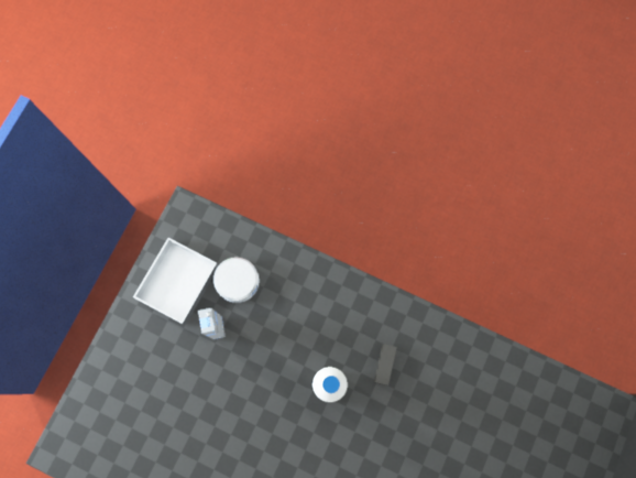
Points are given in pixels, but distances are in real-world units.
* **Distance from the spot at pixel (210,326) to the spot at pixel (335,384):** 9 inches
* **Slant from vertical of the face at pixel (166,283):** 90 deg
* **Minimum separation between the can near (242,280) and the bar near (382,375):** 11 inches
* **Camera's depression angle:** 76 deg
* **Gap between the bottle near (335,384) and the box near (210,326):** 7 inches
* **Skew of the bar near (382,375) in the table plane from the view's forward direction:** 11 deg
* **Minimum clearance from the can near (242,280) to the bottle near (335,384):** 8 inches
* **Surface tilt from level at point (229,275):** 0 deg
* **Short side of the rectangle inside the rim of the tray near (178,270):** 4 inches
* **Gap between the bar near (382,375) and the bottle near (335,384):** 2 inches
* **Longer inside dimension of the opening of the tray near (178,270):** 5 inches
